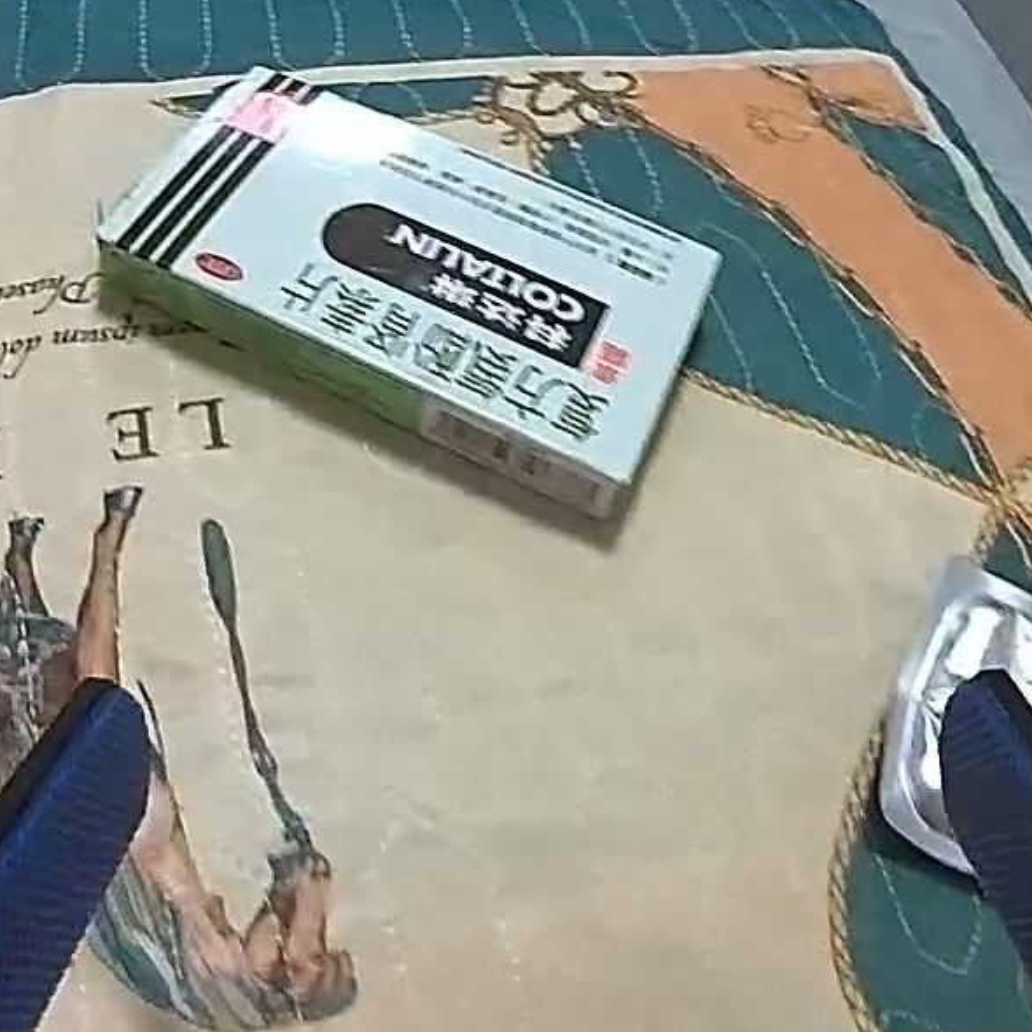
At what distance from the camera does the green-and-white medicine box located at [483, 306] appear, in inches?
8.9
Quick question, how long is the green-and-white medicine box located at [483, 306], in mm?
126
